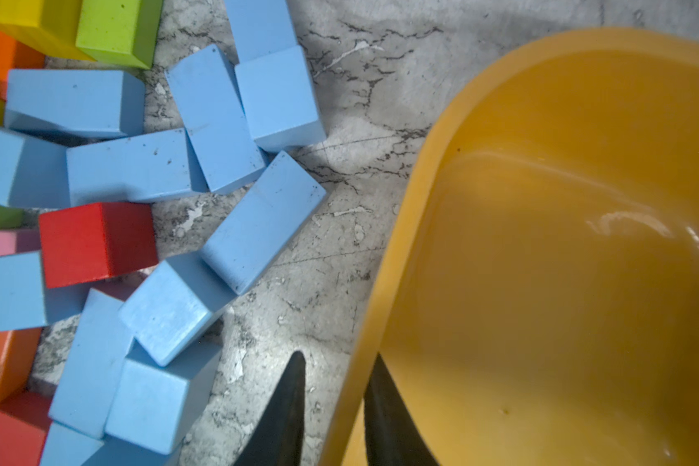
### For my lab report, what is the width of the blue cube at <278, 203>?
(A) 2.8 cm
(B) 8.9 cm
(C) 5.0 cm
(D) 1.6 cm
A

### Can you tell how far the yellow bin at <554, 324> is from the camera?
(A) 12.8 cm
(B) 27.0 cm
A

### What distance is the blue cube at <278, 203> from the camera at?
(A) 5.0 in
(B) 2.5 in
A

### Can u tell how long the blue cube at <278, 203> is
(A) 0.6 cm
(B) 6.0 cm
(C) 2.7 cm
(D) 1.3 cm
B

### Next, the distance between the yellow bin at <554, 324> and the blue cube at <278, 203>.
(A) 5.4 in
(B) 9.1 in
A

